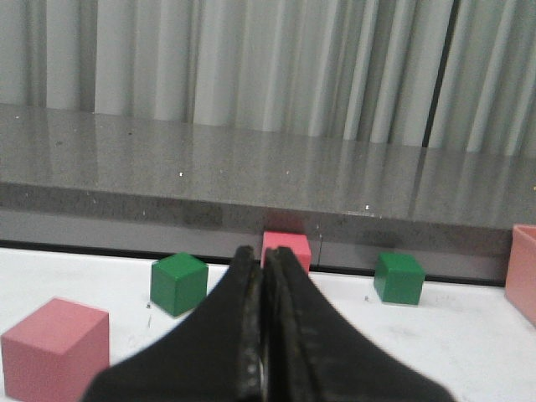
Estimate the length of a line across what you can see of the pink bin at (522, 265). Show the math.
Physical span: about 11.7 cm
Edge pixels: (520, 224), (520, 311)
Apparent span = 311 - 224 = 87 px
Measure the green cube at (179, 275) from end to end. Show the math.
Physical span: about 7.2 cm
Edge pixels: (179, 253), (179, 314)
Apparent span = 314 - 253 = 61 px
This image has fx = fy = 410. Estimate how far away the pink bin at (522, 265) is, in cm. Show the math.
Depth = focal length * physical span / apparent span = 410 * 11.7 / 87 = 55.1 cm
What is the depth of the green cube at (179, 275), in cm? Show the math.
Depth = focal length * physical span / apparent span = 410 * 7.2 / 61 = 48.4 cm
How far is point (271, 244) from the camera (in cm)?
53.6
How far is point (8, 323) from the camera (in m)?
0.430
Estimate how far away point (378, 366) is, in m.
0.064
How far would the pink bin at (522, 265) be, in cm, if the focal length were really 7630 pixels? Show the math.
Depth = focal length * physical span / apparent span = 7630 * 11.7 / 87 = 1026.1 cm
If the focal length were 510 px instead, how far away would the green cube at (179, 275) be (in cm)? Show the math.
Depth = focal length * physical span / apparent span = 510 * 7.2 / 61 = 60.2 cm
